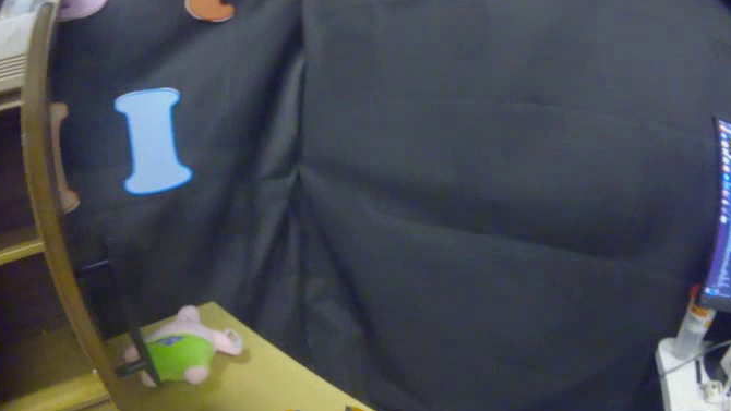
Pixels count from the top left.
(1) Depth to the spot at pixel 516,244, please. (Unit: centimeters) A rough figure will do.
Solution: 74
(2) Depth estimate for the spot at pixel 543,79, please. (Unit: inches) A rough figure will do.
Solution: 25
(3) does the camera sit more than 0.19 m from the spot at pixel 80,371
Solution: yes
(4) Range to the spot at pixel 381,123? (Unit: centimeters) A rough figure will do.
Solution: 88
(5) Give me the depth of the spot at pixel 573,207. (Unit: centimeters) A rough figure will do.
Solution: 64
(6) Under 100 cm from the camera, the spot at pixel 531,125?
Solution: yes
